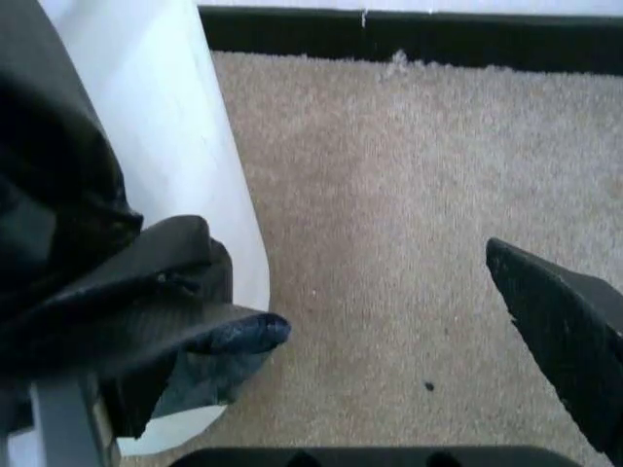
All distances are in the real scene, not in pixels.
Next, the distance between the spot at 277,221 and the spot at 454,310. 19 cm
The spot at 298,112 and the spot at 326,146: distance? 6 cm
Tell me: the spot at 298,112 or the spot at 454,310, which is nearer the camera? the spot at 454,310
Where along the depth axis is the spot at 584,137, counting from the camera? 34 cm
